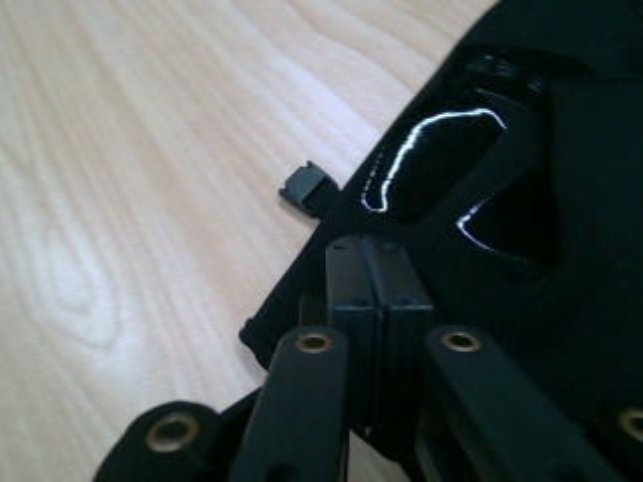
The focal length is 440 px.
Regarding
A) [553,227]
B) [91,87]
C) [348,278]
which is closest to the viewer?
[348,278]

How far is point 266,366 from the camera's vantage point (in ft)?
0.34

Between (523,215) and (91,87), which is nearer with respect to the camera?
(523,215)

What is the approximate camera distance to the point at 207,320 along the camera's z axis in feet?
0.38

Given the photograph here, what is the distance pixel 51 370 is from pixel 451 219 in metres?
0.11

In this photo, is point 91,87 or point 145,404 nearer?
point 145,404

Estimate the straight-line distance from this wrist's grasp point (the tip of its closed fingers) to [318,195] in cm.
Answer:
2.4

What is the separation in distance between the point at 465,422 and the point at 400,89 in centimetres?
11.5

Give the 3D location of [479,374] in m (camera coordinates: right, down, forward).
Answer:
(0.022, 0.019, 0.060)

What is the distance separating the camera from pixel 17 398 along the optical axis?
0.11 meters

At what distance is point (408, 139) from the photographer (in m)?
0.12

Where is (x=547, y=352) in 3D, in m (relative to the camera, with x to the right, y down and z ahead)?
(0.049, 0.024, 0.094)

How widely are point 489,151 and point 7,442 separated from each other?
14.3 centimetres

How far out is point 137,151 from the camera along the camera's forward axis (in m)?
0.14

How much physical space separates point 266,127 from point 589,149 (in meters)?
0.09

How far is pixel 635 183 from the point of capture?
0.11m

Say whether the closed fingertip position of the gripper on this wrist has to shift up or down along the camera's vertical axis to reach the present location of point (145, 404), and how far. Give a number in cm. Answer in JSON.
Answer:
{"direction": "down", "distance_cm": 3.2}

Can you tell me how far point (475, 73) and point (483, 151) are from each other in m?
0.03

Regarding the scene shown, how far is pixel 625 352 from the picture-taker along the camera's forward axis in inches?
3.62

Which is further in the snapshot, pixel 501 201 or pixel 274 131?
pixel 274 131

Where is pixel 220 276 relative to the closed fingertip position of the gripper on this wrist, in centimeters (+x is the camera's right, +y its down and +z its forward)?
(-3.7, 0.1, 0.8)

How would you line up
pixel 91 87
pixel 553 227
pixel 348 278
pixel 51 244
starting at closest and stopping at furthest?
pixel 348 278, pixel 553 227, pixel 51 244, pixel 91 87

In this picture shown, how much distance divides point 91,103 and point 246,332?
0.10 metres

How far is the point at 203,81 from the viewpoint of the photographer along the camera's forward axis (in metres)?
0.15

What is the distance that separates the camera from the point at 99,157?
13.8cm

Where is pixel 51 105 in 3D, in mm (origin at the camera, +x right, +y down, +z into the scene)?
(-92, -46, 148)

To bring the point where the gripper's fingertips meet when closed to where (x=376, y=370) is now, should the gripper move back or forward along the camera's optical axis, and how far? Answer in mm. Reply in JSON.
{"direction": "back", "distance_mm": 36}
